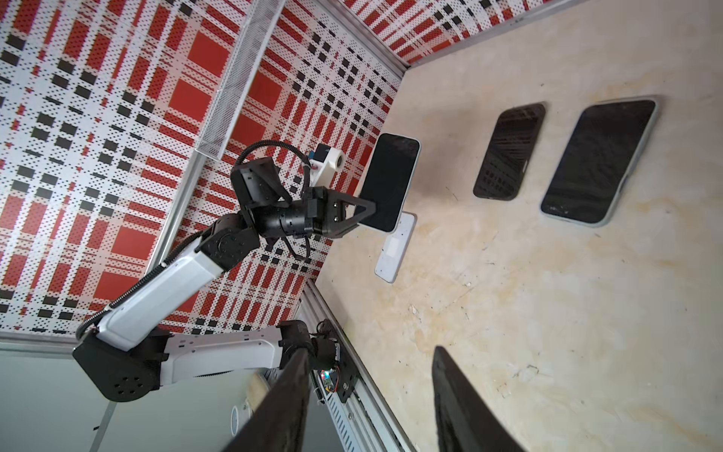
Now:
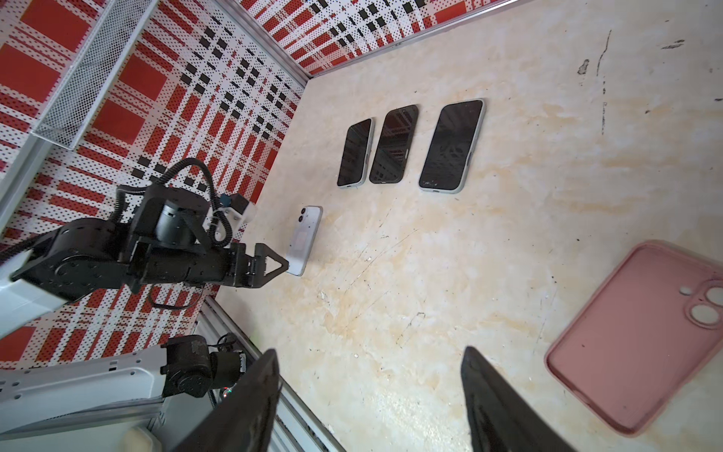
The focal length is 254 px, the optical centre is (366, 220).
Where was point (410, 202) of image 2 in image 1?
[526, 227]
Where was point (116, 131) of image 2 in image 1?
[246, 140]
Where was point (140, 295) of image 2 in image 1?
[261, 273]
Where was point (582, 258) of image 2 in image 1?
out of view
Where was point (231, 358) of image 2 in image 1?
[328, 345]
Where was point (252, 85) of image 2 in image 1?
[351, 83]
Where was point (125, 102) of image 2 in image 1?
[252, 114]
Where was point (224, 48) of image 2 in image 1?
[328, 50]
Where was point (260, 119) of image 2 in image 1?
[357, 116]
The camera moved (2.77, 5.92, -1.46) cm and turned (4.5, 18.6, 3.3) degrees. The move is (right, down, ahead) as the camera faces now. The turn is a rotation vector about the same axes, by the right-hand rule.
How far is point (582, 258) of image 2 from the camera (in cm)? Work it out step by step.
In image 1: out of view, so can't triangulate
Depth by eye: about 26.6 cm
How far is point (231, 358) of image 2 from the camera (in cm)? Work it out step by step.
In image 1: (328, 345)
Lens distortion: small, but non-square pixels can throw off triangulation
Depth by eye: about 51.3 cm
